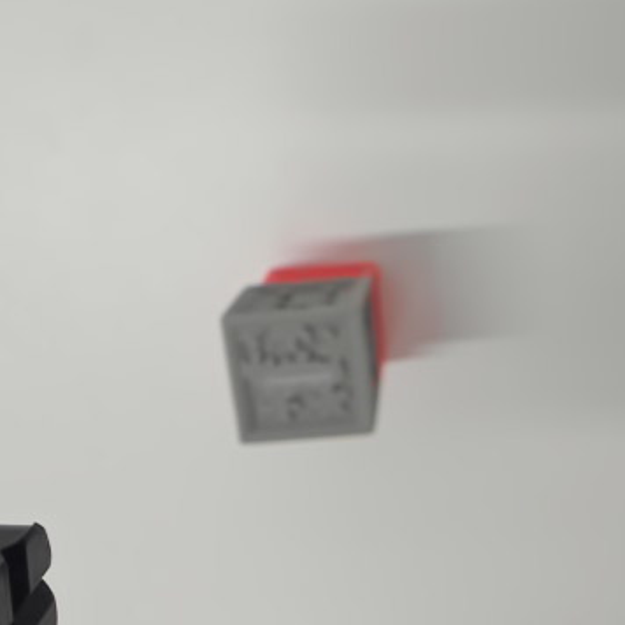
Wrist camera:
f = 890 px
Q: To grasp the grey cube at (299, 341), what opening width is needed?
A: 5.7 centimetres
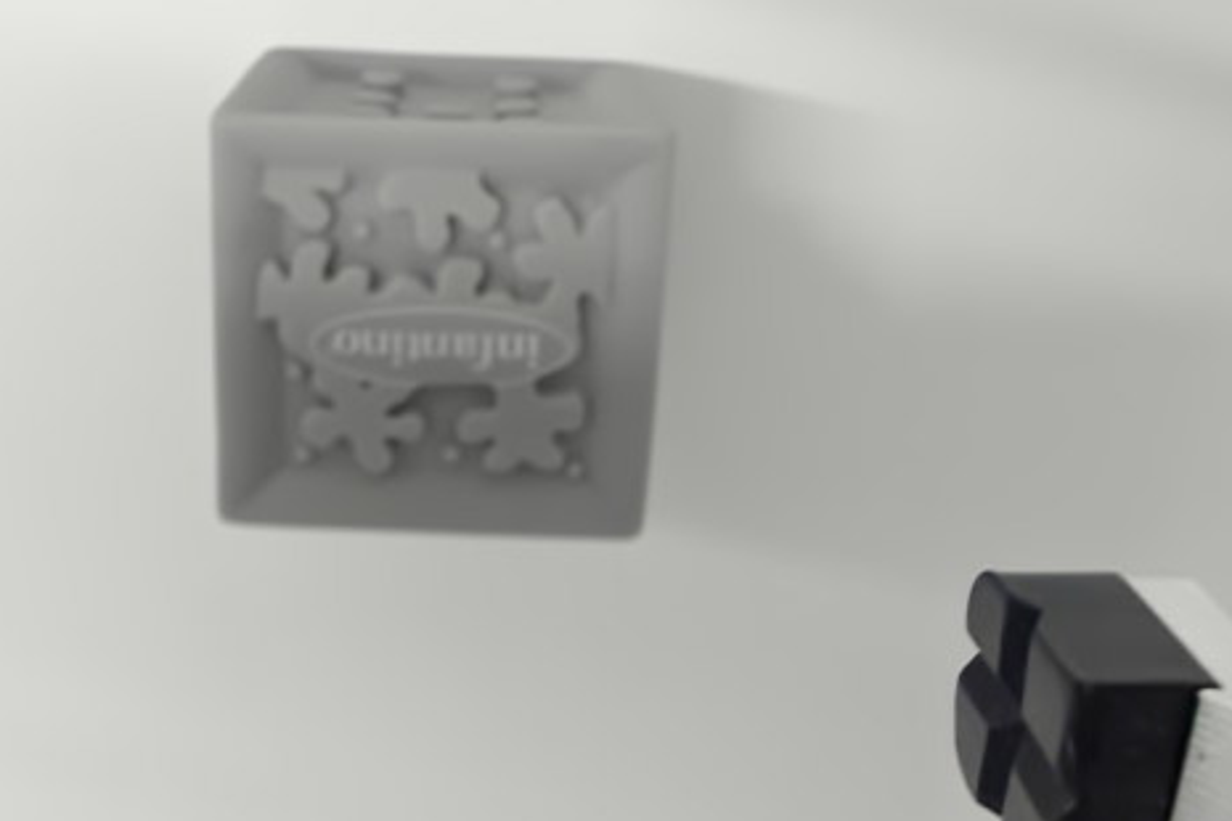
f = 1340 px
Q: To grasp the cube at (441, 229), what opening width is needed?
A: 5.4 centimetres
